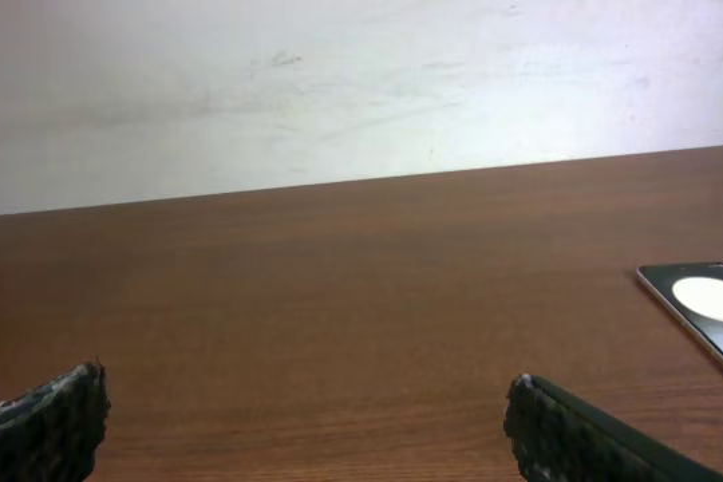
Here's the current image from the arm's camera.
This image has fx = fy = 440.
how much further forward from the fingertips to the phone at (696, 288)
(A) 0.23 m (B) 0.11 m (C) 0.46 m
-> A
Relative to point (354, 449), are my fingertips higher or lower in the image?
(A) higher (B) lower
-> A
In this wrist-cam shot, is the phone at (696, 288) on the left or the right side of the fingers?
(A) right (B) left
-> A
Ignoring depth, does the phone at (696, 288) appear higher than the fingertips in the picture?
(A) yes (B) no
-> A
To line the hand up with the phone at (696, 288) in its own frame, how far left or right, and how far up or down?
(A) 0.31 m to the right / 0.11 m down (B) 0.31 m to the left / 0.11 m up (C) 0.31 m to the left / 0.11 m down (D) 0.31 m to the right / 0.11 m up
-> A
